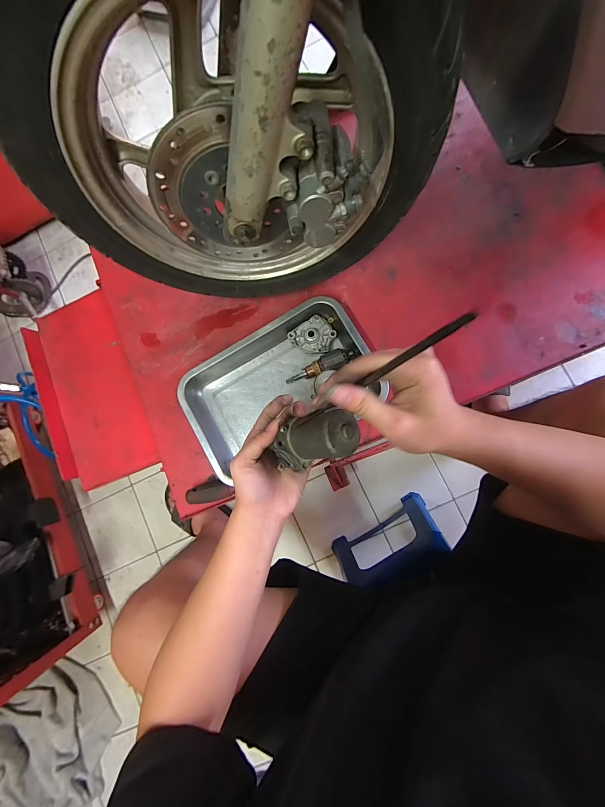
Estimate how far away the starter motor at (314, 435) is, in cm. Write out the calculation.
Edges: (269, 449), (357, 421)
Real size ≈ 10.1 cm
Size in pixels = √((357 − 269)² + (449 − 421)²) = 92 px
Focal length ≈ 320 px
Distance from the camera = focal length × real size / size in pixels = 320 × 10.1 / 92 = 35.1 cm
